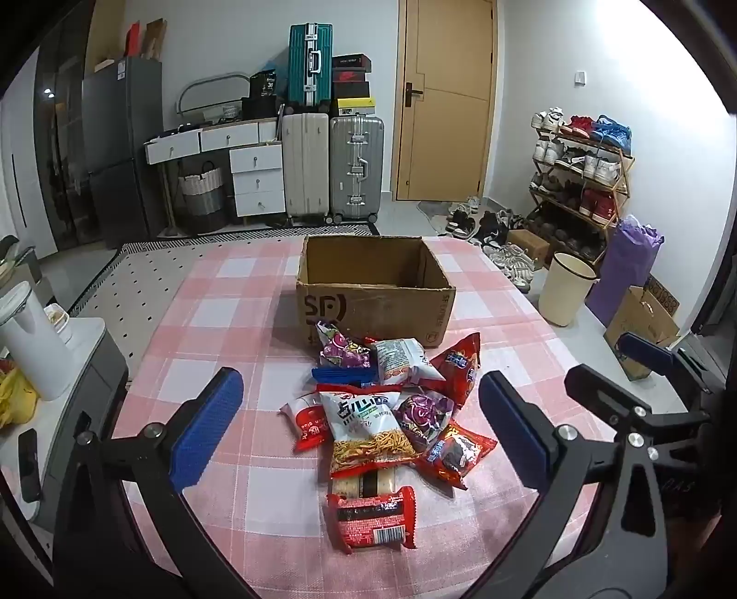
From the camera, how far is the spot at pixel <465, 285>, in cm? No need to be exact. Roughly 66 cm from the viewpoint.
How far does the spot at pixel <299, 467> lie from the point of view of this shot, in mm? Its depth is about 289 mm.
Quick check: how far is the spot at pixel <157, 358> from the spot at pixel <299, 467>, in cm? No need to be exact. About 35 cm, straight-line.
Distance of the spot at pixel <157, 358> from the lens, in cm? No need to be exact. 42 cm.
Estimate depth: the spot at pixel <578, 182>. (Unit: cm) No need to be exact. The camera is 166 cm from the spot at pixel <578, 182>.
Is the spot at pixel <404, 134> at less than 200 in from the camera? yes
